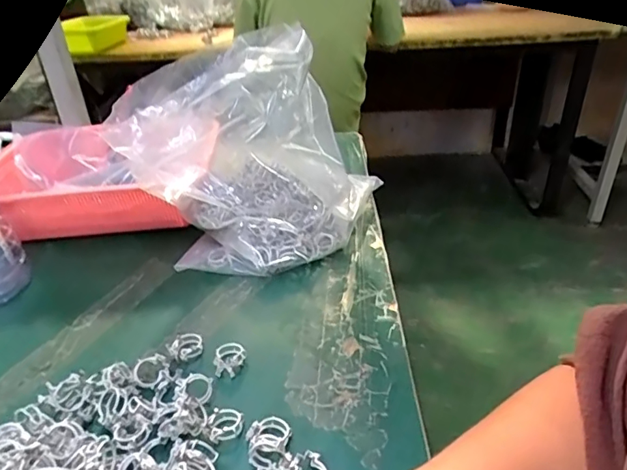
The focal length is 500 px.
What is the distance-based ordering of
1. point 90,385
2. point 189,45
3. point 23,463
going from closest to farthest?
1. point 23,463
2. point 90,385
3. point 189,45

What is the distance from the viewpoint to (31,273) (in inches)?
22.39

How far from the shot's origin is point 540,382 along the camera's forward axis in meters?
0.323

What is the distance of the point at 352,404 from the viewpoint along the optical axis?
0.391 meters

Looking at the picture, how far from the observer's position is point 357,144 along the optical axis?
2.528ft

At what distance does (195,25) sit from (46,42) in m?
1.021

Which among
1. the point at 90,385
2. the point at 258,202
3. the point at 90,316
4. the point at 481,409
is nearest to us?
the point at 90,385

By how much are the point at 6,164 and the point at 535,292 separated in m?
1.448

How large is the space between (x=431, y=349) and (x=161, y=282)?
3.259ft

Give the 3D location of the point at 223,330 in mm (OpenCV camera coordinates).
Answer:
(-84, 90, 468)

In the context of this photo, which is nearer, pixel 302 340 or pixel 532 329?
pixel 302 340

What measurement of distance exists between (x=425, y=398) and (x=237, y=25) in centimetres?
101.4

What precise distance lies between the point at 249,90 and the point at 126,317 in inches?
10.01

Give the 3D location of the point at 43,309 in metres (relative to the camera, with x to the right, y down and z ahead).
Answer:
(-0.296, 0.082, 0.549)

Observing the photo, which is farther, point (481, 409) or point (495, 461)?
point (481, 409)

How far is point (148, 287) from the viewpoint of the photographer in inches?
21.13

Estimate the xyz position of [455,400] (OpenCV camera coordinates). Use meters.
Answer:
(0.357, 0.417, 1.256)

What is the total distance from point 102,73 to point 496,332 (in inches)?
59.54

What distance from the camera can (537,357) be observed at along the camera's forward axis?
1.388 meters

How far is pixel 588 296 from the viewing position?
5.111 feet

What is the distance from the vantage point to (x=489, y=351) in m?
1.384

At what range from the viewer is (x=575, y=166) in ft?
5.746

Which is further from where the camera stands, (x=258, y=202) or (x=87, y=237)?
(x=87, y=237)
